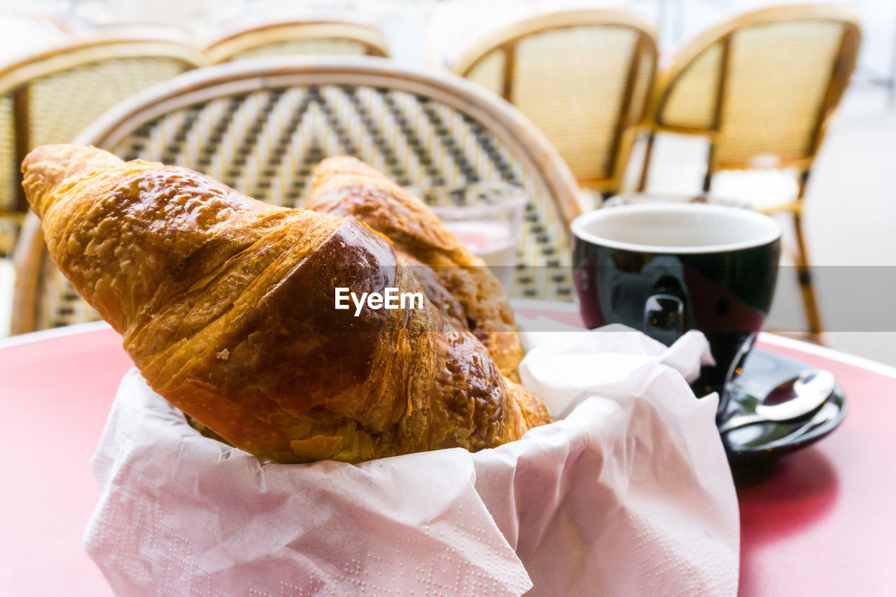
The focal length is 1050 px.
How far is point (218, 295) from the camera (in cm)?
34.2
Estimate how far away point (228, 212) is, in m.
0.354
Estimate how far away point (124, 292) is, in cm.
34.4
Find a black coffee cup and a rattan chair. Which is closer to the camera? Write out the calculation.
Black coffee cup: pixel (680, 277), depth ≈ 45.7 cm
Rattan chair: pixel (317, 124), depth ≈ 79.3 cm
Depths: 45.7 < 79.3
Closer: black coffee cup
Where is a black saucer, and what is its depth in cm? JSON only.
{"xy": [773, 432], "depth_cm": 44.5}
